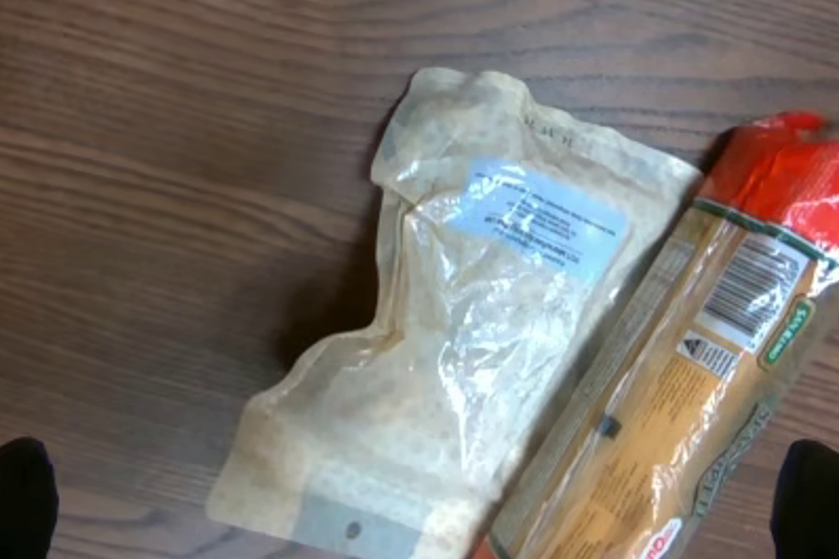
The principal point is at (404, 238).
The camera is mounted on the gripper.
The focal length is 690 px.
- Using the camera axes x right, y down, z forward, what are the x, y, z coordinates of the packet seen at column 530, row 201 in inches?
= (2.1, -0.6, 11.2)
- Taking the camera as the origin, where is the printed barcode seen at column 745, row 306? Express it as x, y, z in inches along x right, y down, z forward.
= (5.3, 1.1, 10.7)
